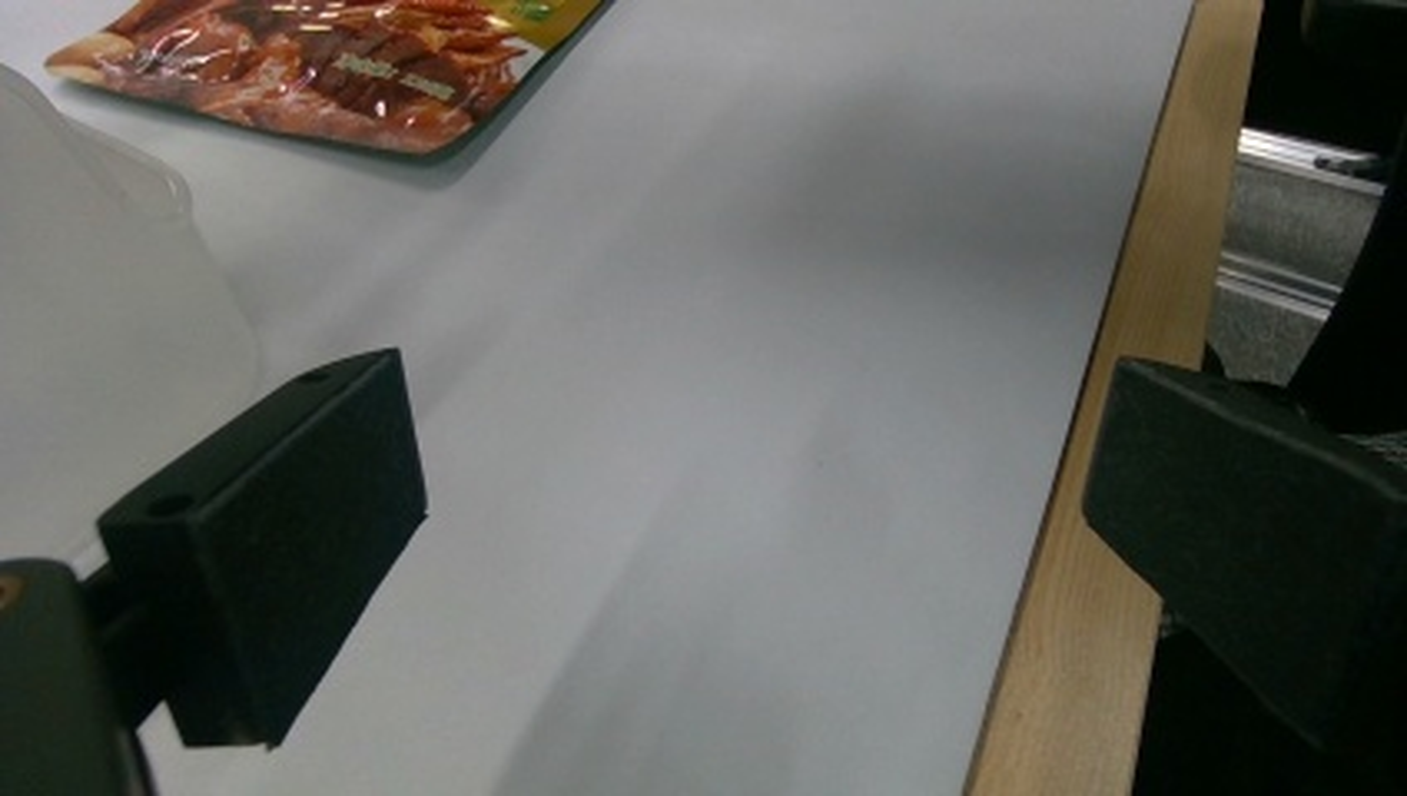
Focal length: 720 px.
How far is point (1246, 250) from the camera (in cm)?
109.8
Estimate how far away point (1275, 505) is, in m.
0.070
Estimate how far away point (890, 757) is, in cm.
13.1
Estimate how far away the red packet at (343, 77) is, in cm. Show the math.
Actual span ≈ 16.0 cm
Opposite edges: (61, 77), (525, 77)
Span in pixels = 525 − 61 = 464 px
Distance from the camera = focal length × actual span ÷ span in pixels = 720 × 16.0 ÷ 464 = 24.8 cm
